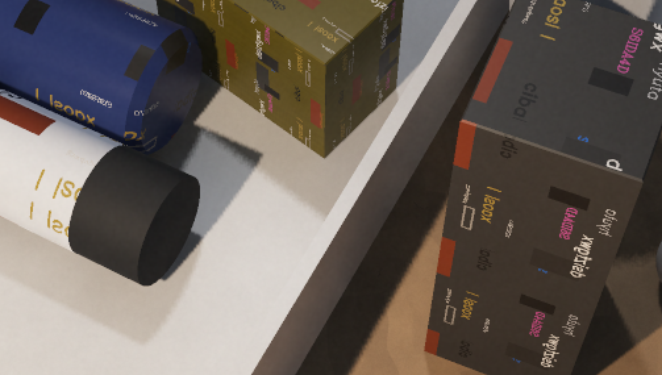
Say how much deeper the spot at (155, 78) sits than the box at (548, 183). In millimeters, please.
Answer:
160 mm
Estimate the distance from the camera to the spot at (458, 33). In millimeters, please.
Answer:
701 mm
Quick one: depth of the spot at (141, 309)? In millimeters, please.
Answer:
692 mm
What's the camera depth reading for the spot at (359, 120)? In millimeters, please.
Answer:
751 mm
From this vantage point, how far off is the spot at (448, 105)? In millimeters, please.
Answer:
754 mm
